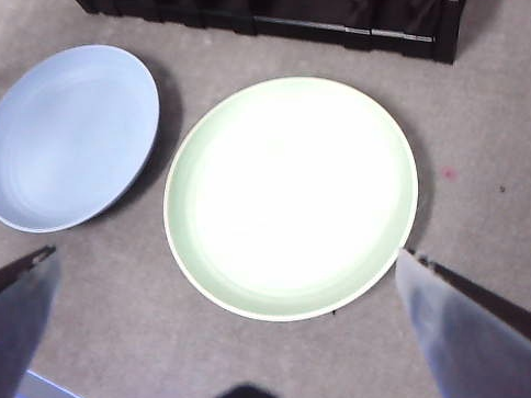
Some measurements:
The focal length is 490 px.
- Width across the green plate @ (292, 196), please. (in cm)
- 20.1 cm
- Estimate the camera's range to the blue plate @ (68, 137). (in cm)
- 49.8 cm
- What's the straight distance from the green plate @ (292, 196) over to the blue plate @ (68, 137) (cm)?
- 24.1 cm
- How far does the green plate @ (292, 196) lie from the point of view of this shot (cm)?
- 40.5 cm
